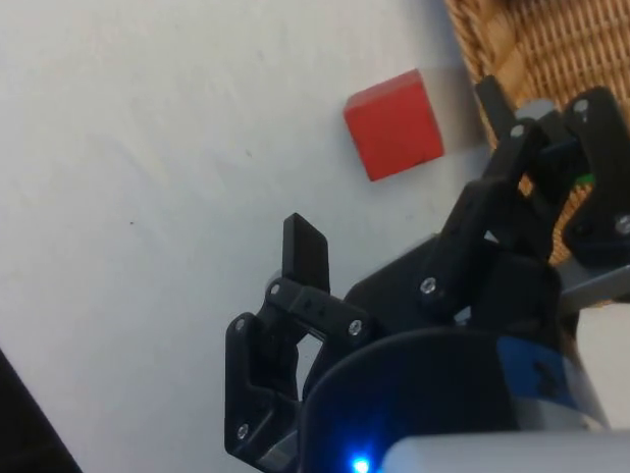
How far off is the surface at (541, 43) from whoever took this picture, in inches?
15.0 in
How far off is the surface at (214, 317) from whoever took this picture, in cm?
51.0 cm
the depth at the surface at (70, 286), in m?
0.518 m
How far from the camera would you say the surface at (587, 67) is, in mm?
381 mm
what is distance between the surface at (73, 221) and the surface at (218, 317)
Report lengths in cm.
13.6 cm
